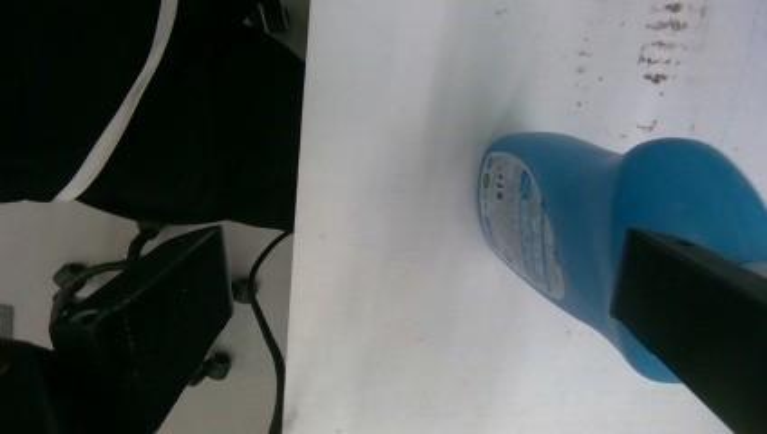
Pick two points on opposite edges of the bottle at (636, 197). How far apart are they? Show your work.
True size ≈ 8.6 cm
Edges: (553, 302), (683, 139)
Size in the image = √((683 - 553)² + (302 - 139)²) = 208 px
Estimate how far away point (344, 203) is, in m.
0.273
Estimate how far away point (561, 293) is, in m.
0.174
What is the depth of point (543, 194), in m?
0.182
